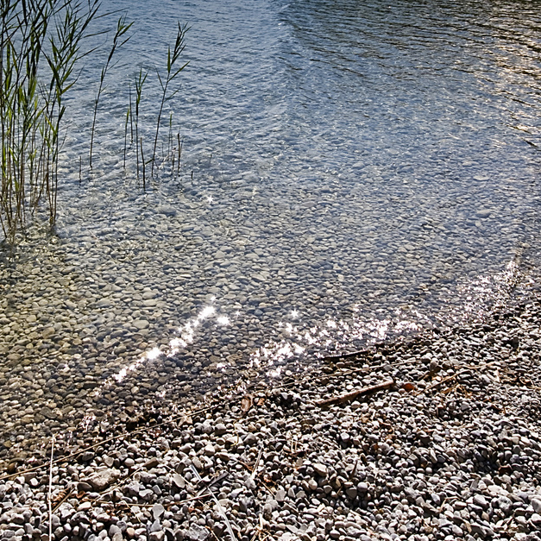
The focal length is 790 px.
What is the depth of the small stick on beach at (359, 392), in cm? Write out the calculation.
Edge pixels: (317, 405), (394, 381)
Real size: about 36.3 cm
Apparent size = sqrt((394 - 317)^2 + (405 - 381)^2) = 81 px
Distance = focal length * real size / apparent size = 790 * 36.3 / 81 = 354.0 cm
